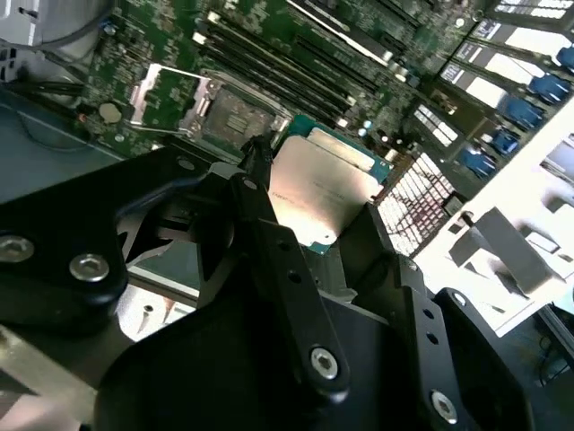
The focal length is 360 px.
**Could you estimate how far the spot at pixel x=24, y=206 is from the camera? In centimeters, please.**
6.9 cm, roughly.

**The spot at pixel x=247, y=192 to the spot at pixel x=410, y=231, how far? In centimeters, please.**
Best guess: 21.7 cm.

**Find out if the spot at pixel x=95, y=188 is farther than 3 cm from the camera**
Yes.

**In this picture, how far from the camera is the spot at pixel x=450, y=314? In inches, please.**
Roughly 4.3 in from the viewpoint.

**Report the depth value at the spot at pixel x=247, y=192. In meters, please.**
About 0.110 m from the camera.

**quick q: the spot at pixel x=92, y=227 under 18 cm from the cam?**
Yes.

